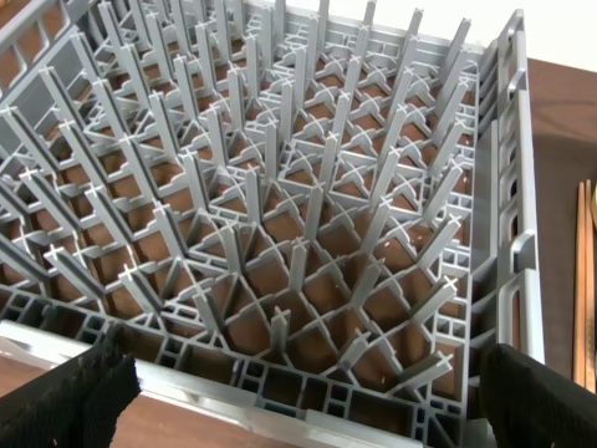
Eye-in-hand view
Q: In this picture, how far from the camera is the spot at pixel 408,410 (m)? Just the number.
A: 0.305
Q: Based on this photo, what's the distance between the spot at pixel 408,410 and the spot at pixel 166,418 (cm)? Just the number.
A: 18.4
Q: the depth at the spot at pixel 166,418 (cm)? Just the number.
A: 30.3
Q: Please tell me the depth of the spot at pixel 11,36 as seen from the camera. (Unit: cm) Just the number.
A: 37.4
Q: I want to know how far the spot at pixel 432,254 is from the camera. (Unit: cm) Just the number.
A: 35.1
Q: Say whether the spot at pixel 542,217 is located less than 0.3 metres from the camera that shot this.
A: No.
